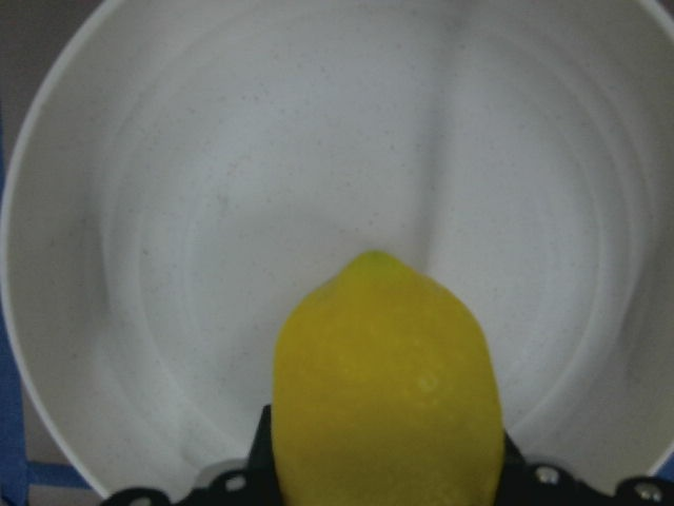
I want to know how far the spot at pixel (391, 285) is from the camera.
About 5.0 inches.
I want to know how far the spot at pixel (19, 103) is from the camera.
About 5.5 inches.
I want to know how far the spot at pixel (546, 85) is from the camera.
About 5.3 inches.
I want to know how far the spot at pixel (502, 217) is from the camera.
About 5.8 inches.
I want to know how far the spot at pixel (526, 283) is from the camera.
About 6.0 inches.
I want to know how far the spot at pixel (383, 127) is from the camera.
About 5.5 inches.
